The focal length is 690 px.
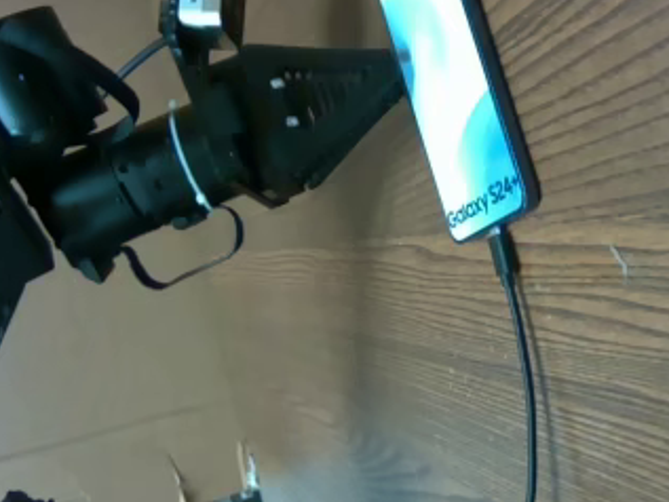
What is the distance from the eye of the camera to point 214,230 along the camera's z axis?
96.9 centimetres

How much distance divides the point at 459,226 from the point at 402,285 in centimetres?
10.7

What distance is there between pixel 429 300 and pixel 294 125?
5.43 inches

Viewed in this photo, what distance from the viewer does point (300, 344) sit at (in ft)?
2.293

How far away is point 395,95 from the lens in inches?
14.93

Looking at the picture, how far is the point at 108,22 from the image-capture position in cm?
105.1

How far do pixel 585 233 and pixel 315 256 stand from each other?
0.345 m

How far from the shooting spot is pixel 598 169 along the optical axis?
0.872ft

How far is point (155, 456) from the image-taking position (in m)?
1.034

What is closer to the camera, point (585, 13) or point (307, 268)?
point (585, 13)

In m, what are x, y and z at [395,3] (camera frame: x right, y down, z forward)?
(0.034, -0.132, 0.371)

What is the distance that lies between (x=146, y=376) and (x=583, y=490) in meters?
0.835

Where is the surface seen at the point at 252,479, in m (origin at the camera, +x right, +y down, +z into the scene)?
(-0.126, 0.356, 1.066)

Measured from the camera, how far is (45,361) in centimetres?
101.0

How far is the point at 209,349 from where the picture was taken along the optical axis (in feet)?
3.505

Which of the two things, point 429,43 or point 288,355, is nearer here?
point 429,43

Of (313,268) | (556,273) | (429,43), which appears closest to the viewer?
(556,273)

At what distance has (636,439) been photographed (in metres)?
0.273

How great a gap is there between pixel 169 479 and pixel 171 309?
25.5 centimetres

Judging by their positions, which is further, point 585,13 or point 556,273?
point 556,273

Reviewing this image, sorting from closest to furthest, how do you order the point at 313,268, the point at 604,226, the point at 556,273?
the point at 604,226
the point at 556,273
the point at 313,268

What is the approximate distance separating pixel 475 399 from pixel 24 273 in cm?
25.0

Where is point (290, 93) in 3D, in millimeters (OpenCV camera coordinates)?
(-21, -80, 358)
